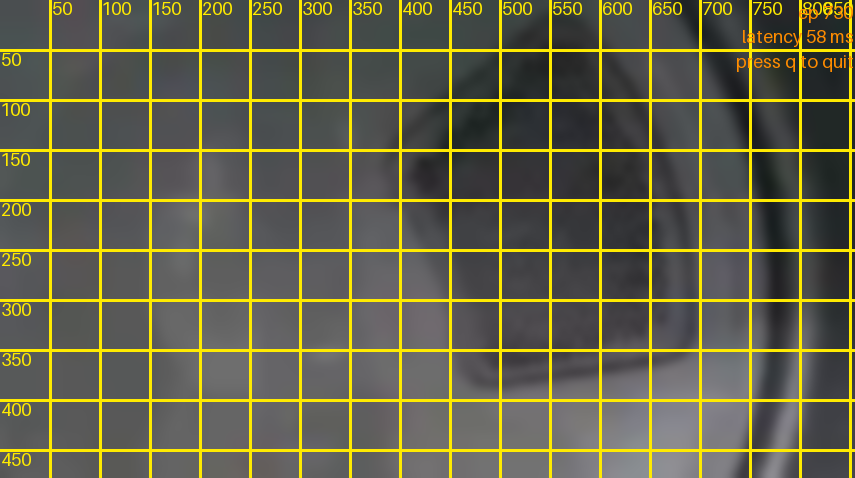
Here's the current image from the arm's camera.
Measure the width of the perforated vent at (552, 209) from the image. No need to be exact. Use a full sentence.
The perforated vent at (552, 209) has a width of 147 mm.
